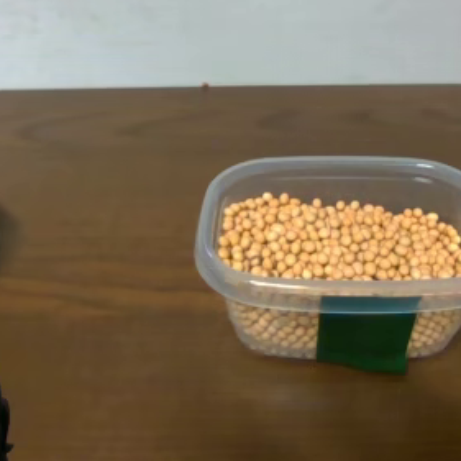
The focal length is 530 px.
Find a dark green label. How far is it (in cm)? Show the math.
Position in the image: (365, 338)
Edges: (320, 328), (410, 335)
Span in the image = sqrt((410 - 320)**2 + (335 - 328)**2) = 90 px
Actual span ~ 4.6 cm
Depth = focal length * actual span / span in the image = 530 * 4.6 / 90 = 27.1 cm
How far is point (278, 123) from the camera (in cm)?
53.2
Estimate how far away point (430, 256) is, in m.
0.29
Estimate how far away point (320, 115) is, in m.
0.54
